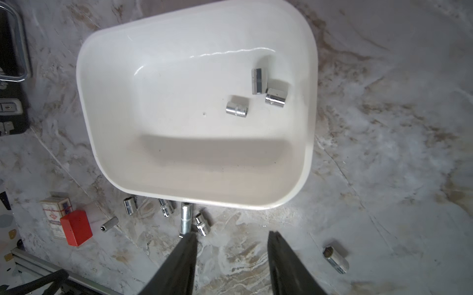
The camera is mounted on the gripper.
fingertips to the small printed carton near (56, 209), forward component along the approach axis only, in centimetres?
18.6 centimetres
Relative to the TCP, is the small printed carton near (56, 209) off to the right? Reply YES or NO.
NO
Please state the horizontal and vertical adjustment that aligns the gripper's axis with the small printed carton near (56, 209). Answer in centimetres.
36.8 centimetres to the left, then 17.3 centimetres down
